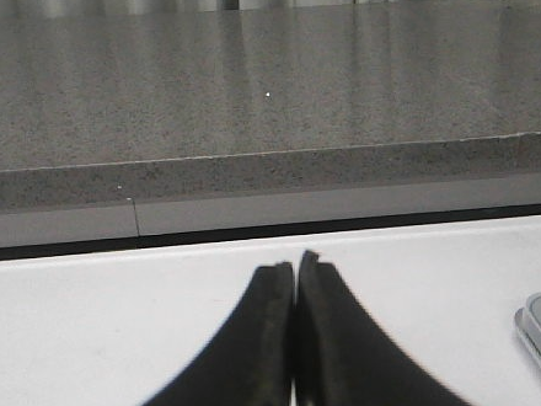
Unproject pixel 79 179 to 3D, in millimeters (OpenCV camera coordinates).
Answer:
(-172, -22, 553)

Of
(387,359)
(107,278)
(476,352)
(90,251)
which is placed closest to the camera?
(387,359)

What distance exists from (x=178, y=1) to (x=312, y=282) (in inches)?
43.22

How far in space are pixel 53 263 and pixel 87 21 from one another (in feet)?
2.035

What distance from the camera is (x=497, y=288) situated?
20.34 inches

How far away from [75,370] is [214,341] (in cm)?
41.1

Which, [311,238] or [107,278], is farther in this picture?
[311,238]

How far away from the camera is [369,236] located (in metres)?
0.592

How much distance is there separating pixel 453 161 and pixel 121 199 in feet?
1.033

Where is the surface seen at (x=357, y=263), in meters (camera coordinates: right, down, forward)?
(0.080, 0.056, 0.555)

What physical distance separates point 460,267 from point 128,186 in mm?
311

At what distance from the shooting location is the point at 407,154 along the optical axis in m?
0.561

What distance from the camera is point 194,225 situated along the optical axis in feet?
1.939

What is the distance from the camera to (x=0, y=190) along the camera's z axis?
553 mm

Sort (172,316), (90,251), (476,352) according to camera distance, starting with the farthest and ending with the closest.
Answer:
(90,251)
(172,316)
(476,352)

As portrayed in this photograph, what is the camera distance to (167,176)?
55.8 cm

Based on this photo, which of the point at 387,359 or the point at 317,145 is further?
the point at 317,145

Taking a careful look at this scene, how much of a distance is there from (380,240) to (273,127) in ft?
0.505

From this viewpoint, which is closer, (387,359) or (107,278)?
(387,359)

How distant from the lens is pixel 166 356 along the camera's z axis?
1.545 feet

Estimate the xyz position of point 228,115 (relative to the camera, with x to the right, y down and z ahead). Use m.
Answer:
(-0.045, -0.093, 0.637)

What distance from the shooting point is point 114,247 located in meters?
0.595

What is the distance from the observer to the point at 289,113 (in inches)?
24.88
